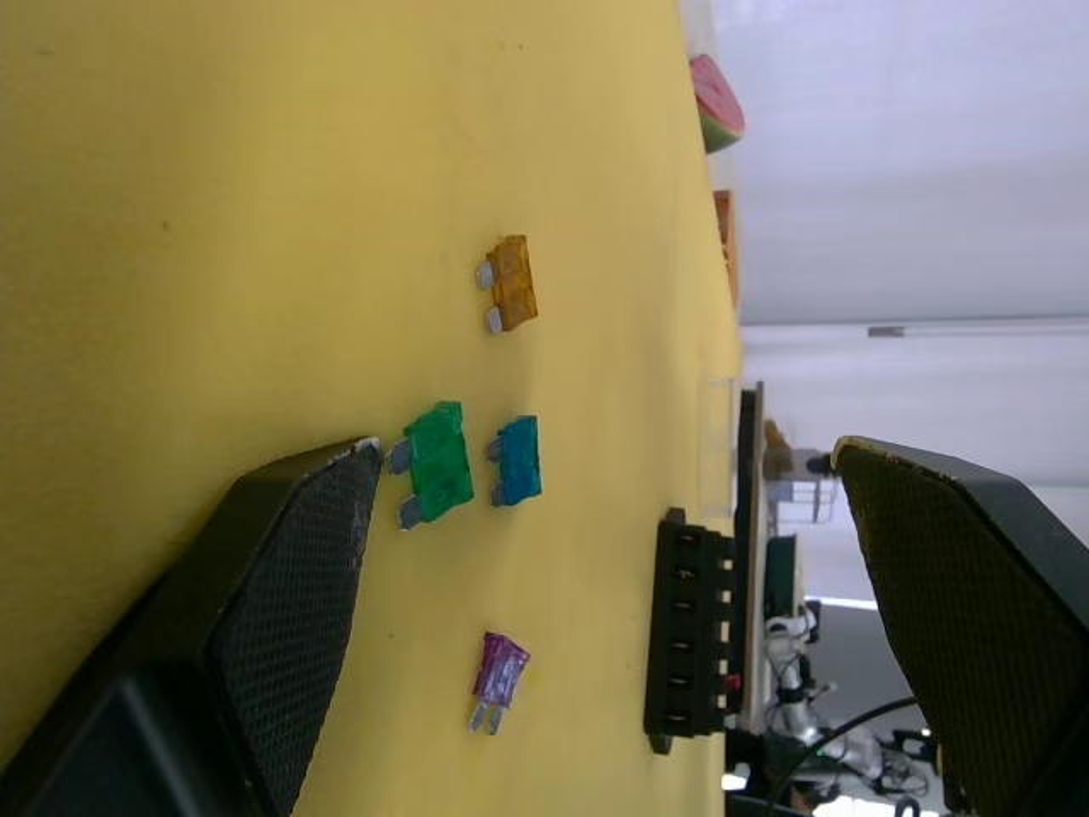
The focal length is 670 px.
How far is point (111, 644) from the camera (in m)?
0.06
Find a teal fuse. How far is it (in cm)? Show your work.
Location: (514, 460)
Opposite edges: (511, 421), (517, 505)
Span in the image = √((517 − 511)² + (505 − 421)²) = 84 px
Actual span ≈ 1.9 cm
Depth = focal length × actual span ÷ span in the image = 670 × 1.9 ÷ 84 = 15.2 cm
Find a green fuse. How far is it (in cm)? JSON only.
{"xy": [439, 460], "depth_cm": 12.0}
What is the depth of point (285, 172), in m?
0.09
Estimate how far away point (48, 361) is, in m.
0.06
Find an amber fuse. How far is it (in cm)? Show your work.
Location: (511, 283)
Opposite edges: (499, 242), (513, 329)
Span in the image = √((513 − 499)² + (329 − 242)²) = 88 px
Actual span ≈ 2.0 cm
Depth = focal length × actual span ÷ span in the image = 670 × 2.0 ÷ 88 = 15.2 cm
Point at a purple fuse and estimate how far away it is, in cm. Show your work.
Location: (501, 674)
Opposite edges: (490, 732), (508, 639)
Span in the image = √((508 − 490)² + (732 − 639)²) = 95 px
Actual span ≈ 2.1 cm
Depth = focal length × actual span ÷ span in the image = 670 × 2.1 ÷ 95 = 14.8 cm
